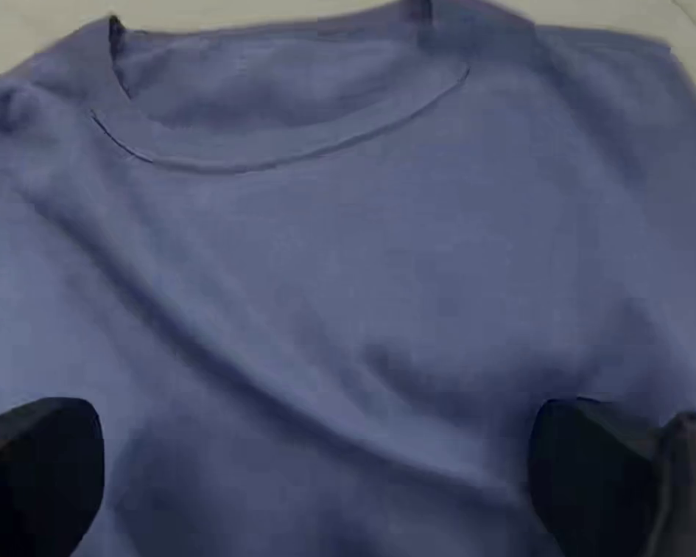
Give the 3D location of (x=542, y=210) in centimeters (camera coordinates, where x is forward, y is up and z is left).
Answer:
(16.6, 2.6, -8.3)

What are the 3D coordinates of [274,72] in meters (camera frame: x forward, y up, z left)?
(0.159, 0.086, 0.031)

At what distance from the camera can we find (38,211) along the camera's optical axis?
0.461 ft

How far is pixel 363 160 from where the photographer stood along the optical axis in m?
0.168

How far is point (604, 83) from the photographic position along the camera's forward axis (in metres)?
0.168

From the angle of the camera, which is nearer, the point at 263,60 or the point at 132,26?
the point at 263,60

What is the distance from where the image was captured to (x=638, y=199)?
0.165 meters

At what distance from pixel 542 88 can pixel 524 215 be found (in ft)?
0.183

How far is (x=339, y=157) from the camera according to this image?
0.542ft

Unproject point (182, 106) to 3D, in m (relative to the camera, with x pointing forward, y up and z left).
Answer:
(0.158, 0.072, 0.071)

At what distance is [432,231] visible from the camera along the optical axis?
16.3 centimetres

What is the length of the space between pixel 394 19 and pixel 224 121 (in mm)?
98

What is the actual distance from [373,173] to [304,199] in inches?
1.22

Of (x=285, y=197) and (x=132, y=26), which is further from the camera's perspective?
(x=132, y=26)

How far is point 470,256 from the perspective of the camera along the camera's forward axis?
0.521 ft

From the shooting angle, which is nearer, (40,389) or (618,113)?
(40,389)

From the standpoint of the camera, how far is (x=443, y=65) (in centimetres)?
16.0

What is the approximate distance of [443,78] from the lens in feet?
0.514

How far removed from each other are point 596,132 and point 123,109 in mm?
222

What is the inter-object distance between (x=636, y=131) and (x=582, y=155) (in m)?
0.040

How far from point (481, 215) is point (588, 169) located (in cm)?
6.3
